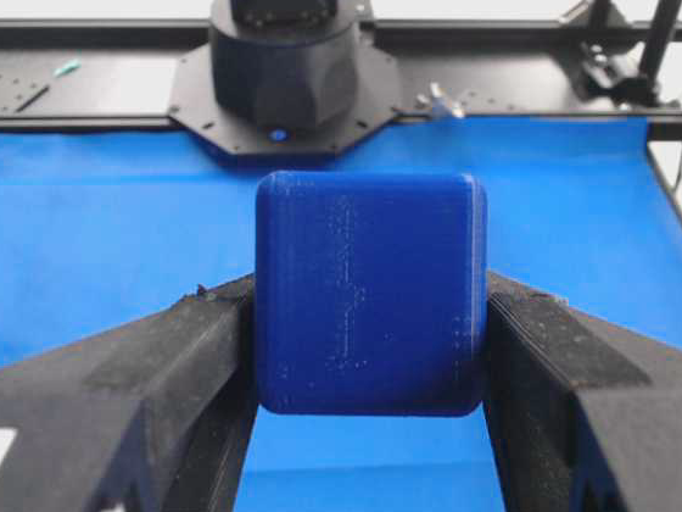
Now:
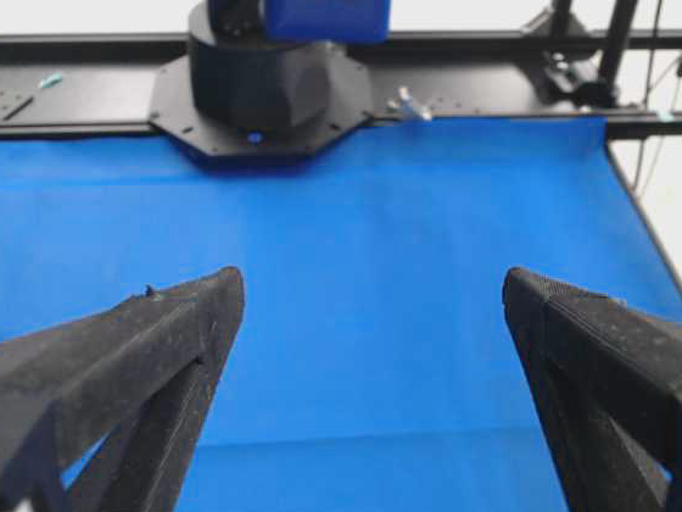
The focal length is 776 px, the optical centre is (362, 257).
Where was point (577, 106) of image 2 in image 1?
[616, 104]
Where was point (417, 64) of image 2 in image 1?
[448, 55]
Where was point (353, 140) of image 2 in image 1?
[382, 139]
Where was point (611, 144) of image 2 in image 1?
[652, 145]
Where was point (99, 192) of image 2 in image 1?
[115, 190]
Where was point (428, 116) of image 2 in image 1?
[459, 113]
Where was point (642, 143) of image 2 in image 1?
out of view
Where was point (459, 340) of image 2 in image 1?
hidden
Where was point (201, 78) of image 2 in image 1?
[223, 70]
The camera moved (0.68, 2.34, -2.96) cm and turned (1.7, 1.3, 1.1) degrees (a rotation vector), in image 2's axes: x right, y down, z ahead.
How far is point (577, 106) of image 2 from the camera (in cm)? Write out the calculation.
Same point in image 1: (616, 104)
Lens distortion: small
With the camera's turn undone = (616, 104) rotated by (-1.7, -1.3, -1.1) degrees = (593, 124)
Disparity in y = 124 - 106 = 18 px
Pixels from centre = 124 - 257 = -133 px
Depth = (focal length * move down - pixels from centre * move ahead) / disparity = (776 * 2.34 - (-133) * (-2.96)) / 18 = (1815.84 - 393.68) / 18 = 1422.16 / 18 = 79.0 cm
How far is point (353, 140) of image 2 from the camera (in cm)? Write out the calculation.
Same point in image 1: (382, 139)
Lens distortion: small
With the camera's turn undone = (382, 139) rotated by (-1.7, -1.3, -1.1) degrees = (362, 162)
Disparity in y = 162 - 140 = 22 px
Pixels from centre = 162 - 257 = -95 px
Depth = (focal length * move down - pixels from centre * move ahead) / disparity = (776 * 2.34 - (-95) * (-2.96)) / 22 = (1815.84 - 281.2) / 22 = 1534.64 / 22 = 69.8 cm
